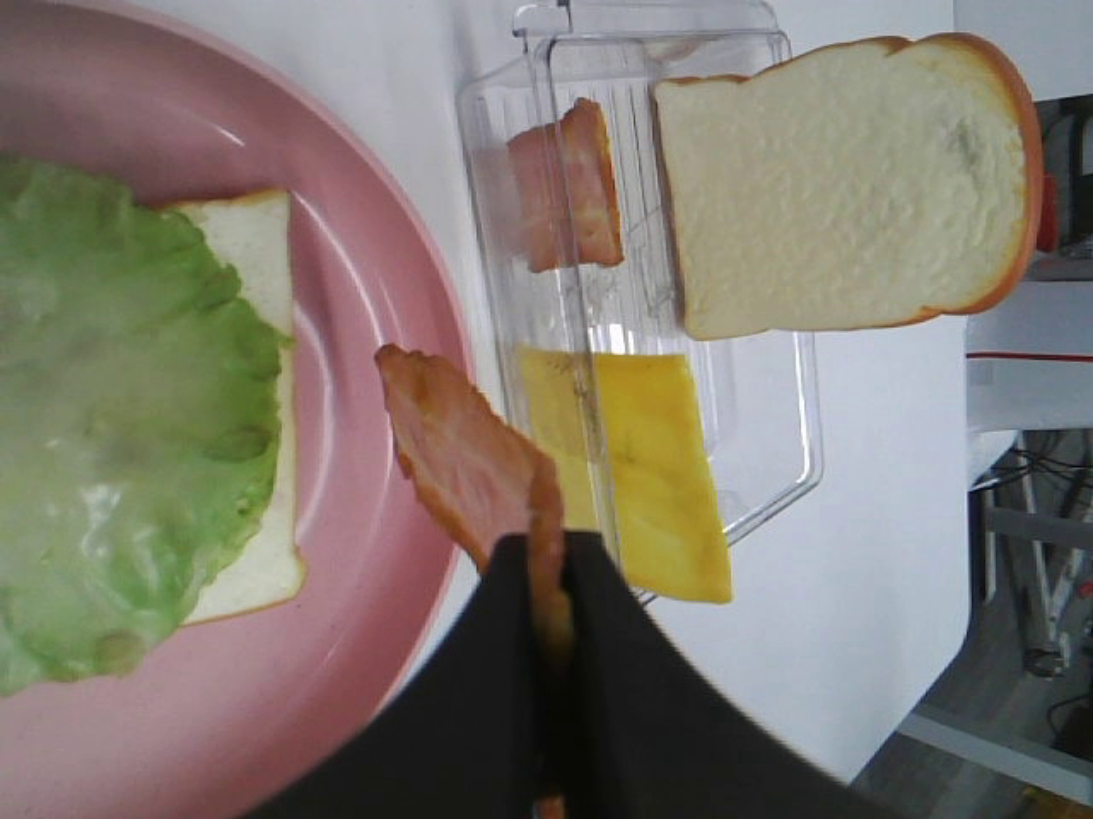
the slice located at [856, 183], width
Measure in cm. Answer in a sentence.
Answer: The real-world width of the slice located at [856, 183] is close to 13.2 cm.
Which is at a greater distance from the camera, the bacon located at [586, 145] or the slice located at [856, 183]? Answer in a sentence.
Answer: Between the slice located at [856, 183] and the bacon located at [586, 145], the one that lies farther from the camera is the slice.
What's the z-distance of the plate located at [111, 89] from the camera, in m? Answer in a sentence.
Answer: The plate located at [111, 89] appears at a camera distance of 0.200 m.
